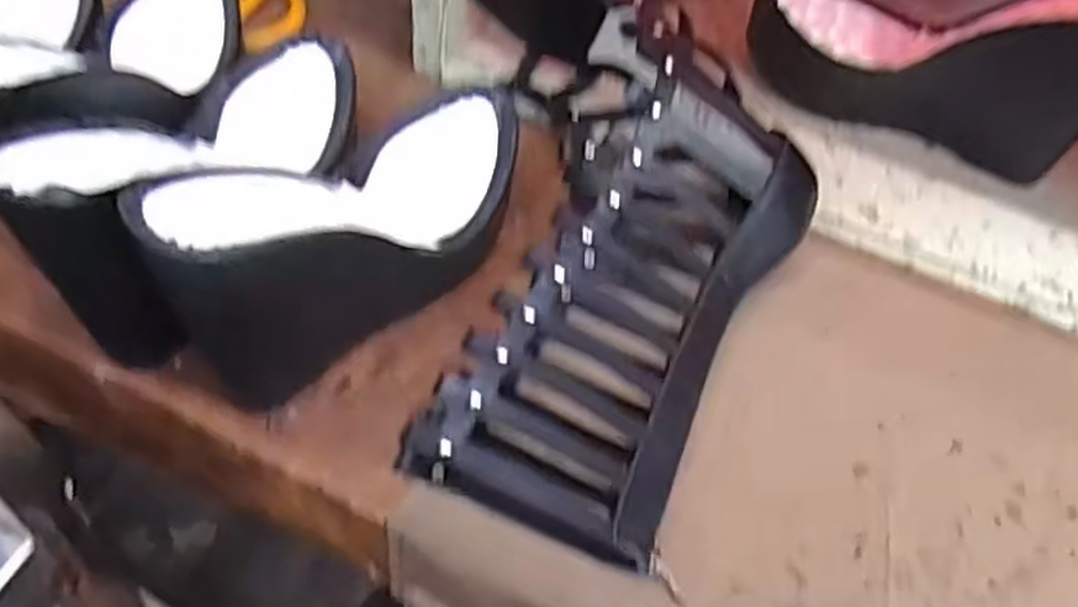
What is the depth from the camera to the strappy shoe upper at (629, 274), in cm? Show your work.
Edge pixels: (716, 89), (519, 522)
Real span across the line of sight ≈ 24.9 cm
Span in pixels = √((716 - 519)² + (522 - 89)²) = 476 px
Focal length ≈ 900 px
Distance from the camera = focal length × real span / span in pixels = 900 × 24.9 / 476 = 47.1 cm
